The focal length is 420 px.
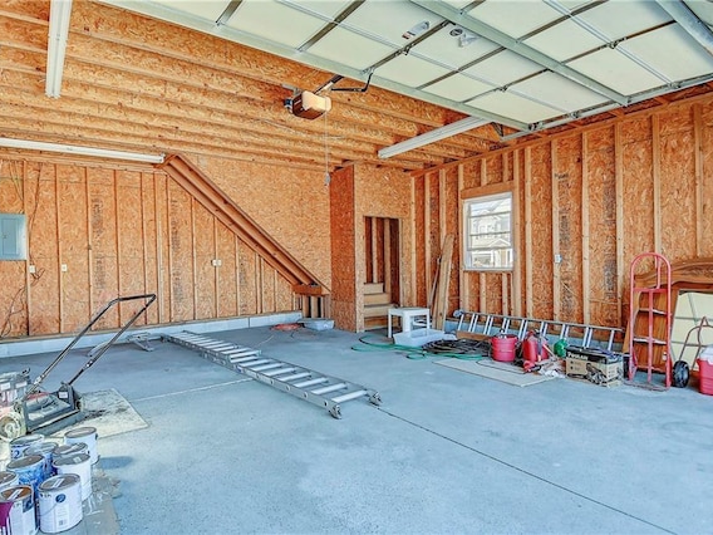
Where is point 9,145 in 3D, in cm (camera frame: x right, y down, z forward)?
(-496, -175, 612)

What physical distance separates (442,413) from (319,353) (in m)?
2.83

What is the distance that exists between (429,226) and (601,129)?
3.34 m

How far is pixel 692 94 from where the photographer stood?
4797mm

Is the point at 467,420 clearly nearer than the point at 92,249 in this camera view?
Yes

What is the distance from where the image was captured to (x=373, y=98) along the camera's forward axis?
16.3 feet

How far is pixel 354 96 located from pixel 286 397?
331 cm

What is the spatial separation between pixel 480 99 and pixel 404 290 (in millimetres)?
4436

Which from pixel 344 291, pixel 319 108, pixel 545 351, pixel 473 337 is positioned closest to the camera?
pixel 319 108

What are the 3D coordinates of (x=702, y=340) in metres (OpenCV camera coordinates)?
(3.86, 0.82, 4.68)

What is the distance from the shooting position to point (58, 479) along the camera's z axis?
213 centimetres

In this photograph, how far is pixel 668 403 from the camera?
3815 mm

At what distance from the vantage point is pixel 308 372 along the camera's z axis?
4.71 meters

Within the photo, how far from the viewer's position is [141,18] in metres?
3.64

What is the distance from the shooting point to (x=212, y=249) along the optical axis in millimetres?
8293

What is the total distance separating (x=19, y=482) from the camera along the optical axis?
7.02 ft

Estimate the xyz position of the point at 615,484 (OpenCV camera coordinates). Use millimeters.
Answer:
(1517, 1267, 2460)

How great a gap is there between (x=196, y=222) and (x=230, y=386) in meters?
4.49

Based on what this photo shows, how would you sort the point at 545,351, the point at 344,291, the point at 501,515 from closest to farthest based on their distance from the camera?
the point at 501,515
the point at 545,351
the point at 344,291

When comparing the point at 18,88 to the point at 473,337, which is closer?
the point at 18,88

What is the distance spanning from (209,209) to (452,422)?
6434mm

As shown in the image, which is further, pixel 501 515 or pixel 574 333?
pixel 574 333

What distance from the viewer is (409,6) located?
299 cm
